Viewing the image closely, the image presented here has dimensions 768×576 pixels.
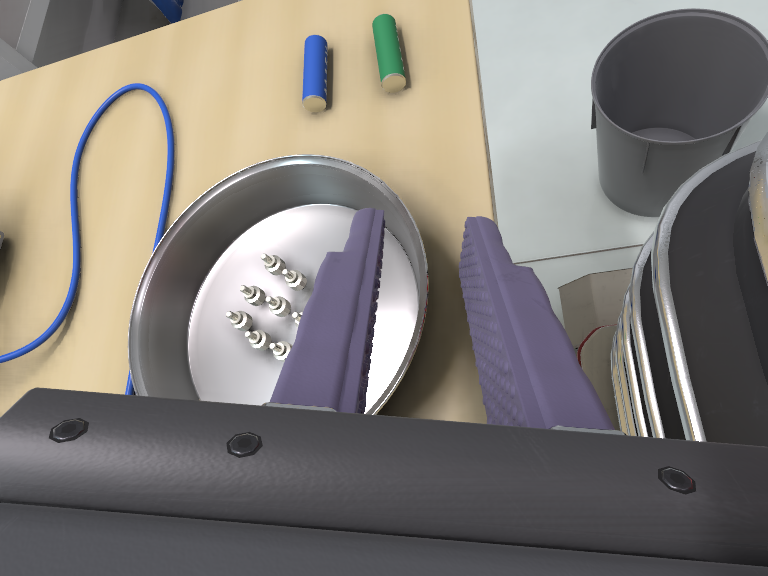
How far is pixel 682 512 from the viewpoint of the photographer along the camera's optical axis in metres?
0.07

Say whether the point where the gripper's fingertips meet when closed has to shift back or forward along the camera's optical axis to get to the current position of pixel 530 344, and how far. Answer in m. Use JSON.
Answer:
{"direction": "back", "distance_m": 0.087}

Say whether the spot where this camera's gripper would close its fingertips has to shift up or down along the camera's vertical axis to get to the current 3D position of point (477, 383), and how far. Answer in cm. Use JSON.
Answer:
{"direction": "down", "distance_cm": 6.1}

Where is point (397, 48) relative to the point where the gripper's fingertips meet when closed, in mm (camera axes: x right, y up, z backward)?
(-7, 121, -101)

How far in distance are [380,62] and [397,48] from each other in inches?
0.53

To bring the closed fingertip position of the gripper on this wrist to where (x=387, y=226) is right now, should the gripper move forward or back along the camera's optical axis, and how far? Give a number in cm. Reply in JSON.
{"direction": "forward", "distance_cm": 5.7}

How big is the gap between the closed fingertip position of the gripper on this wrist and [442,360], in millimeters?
66

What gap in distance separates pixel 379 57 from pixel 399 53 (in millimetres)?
12

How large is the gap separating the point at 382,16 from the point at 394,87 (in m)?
0.05

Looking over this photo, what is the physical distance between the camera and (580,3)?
1209 mm

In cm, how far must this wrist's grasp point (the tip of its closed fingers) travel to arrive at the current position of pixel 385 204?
4.8

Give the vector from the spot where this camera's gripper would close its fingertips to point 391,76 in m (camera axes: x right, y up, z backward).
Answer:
(-0.011, 0.101, -0.092)

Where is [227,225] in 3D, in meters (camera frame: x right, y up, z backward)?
(-0.085, 0.034, -0.287)

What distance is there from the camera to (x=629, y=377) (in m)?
0.52

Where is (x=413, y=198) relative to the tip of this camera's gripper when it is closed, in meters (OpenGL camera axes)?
(0.001, 0.029, -0.075)

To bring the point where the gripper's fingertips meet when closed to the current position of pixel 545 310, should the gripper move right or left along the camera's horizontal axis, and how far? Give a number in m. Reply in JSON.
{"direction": "right", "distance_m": 0.026}

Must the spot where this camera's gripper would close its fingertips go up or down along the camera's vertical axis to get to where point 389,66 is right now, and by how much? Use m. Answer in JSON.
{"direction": "up", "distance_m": 0.107}

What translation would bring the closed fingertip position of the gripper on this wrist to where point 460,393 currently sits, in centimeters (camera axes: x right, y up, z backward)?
(1.9, -6.5, -3.2)

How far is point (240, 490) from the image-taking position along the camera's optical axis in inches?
2.57

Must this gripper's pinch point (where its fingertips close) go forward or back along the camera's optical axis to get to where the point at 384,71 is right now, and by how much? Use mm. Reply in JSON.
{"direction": "forward", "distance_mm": 94}
